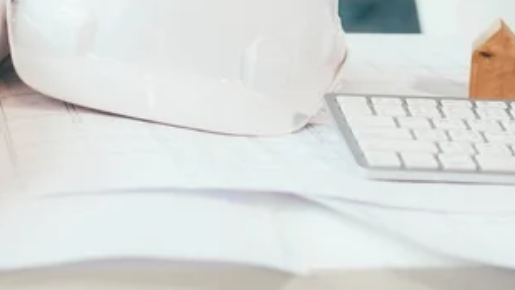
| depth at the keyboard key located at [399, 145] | 98 cm |
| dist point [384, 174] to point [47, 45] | 25 cm |
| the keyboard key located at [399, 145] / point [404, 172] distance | 2 cm |
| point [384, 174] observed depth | 97 cm |
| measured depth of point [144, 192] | 96 cm |
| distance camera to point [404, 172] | 97 cm |
